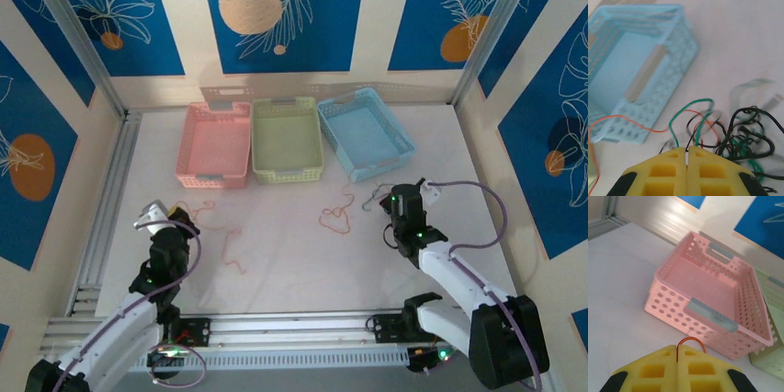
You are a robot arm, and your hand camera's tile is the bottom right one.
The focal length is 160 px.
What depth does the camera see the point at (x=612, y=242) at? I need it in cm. ~37.9 cm
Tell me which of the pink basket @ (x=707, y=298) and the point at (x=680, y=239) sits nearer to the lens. The pink basket @ (x=707, y=298)
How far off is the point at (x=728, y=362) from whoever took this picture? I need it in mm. ~290 mm
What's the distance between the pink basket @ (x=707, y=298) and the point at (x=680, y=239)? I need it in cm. ~26.4 cm
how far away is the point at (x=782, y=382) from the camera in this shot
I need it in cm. ~31.9 cm
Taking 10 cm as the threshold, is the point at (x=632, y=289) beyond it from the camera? Yes
